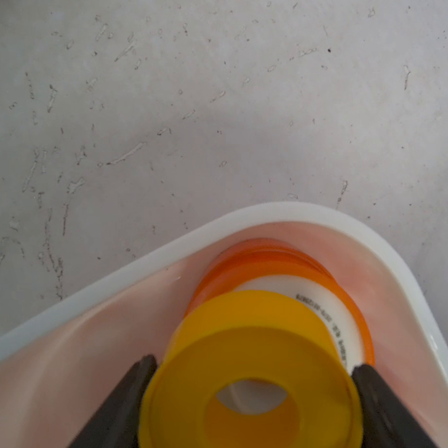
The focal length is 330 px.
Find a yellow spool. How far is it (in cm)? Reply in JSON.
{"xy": [251, 336], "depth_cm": 7.8}
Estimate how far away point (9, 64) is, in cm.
15.1
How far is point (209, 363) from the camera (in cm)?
7.9
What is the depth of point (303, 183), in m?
0.168
